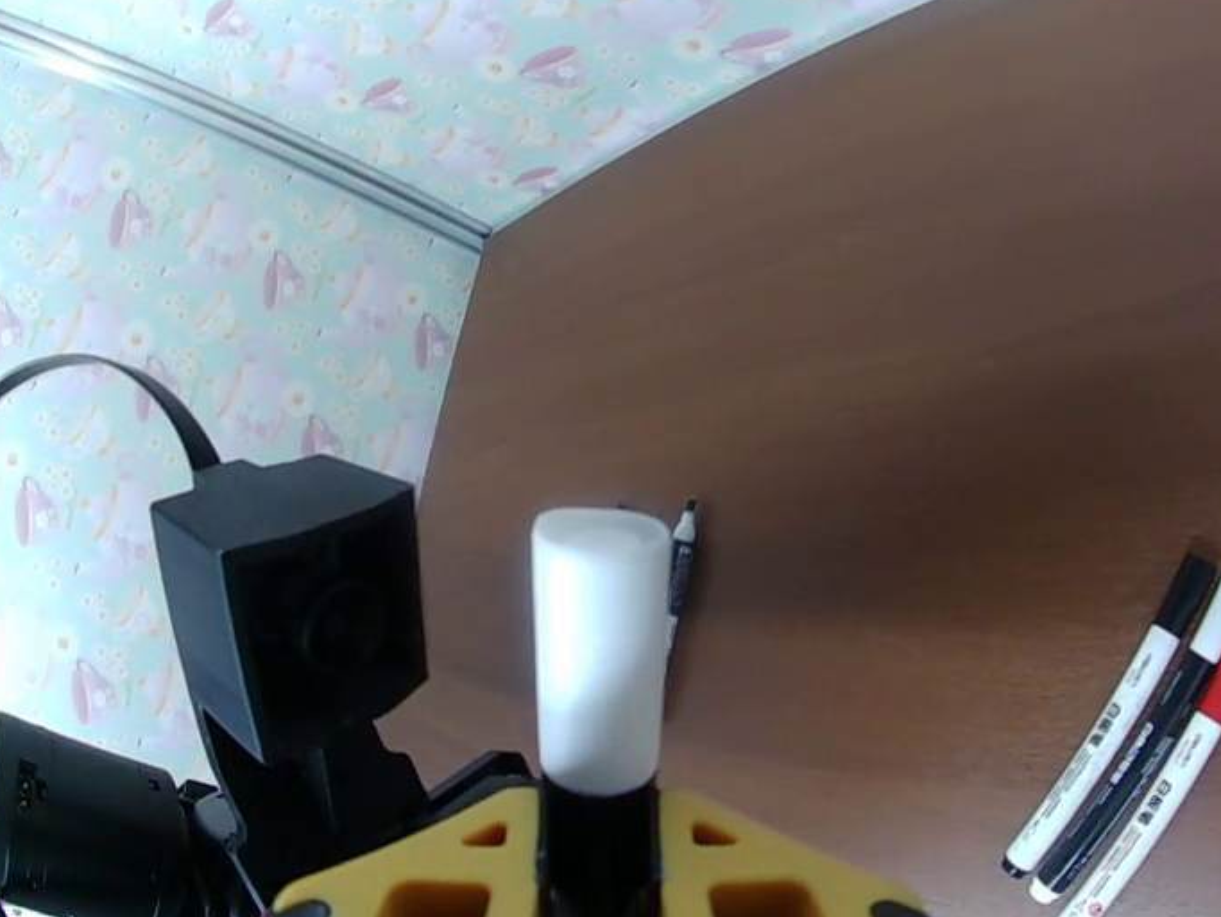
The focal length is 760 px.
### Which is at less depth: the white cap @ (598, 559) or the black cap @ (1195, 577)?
white cap

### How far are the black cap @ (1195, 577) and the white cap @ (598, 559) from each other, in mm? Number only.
257

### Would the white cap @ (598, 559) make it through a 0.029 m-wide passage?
Yes

